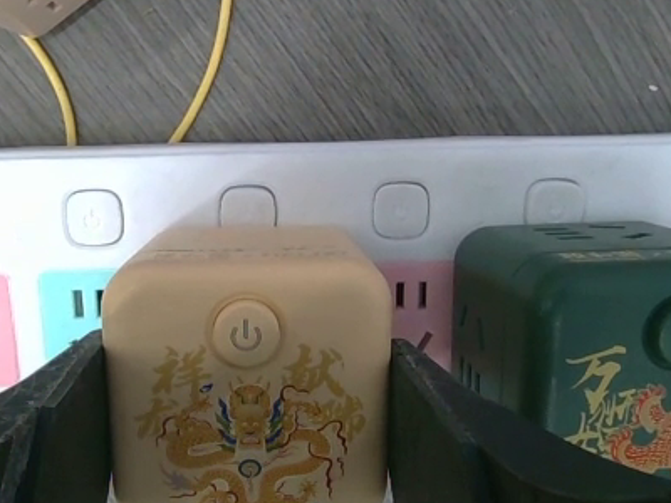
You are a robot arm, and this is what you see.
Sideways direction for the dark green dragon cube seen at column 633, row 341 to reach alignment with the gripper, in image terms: left.
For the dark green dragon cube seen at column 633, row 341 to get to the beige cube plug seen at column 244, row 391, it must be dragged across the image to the left.
